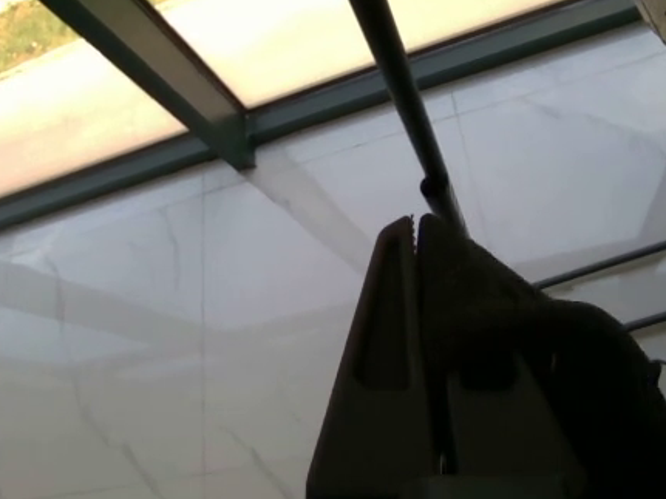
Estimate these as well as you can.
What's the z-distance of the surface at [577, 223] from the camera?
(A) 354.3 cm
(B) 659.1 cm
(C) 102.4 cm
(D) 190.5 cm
C
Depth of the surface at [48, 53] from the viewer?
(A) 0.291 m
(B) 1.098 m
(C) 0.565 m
B
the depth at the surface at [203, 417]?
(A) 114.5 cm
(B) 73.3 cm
A
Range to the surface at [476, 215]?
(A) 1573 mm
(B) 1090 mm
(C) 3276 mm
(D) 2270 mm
B
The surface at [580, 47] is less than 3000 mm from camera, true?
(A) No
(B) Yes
B
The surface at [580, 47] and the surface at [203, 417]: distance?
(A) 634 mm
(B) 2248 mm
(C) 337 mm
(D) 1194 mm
D
